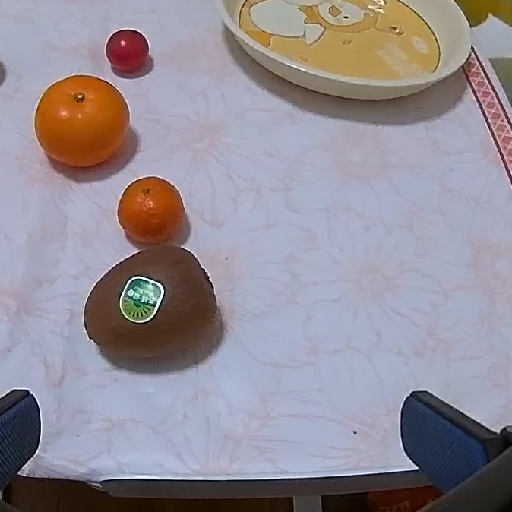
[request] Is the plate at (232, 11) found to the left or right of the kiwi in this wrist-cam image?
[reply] Right.
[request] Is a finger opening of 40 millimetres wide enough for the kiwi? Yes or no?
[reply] No.
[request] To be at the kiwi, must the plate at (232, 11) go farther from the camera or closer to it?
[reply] Closer.
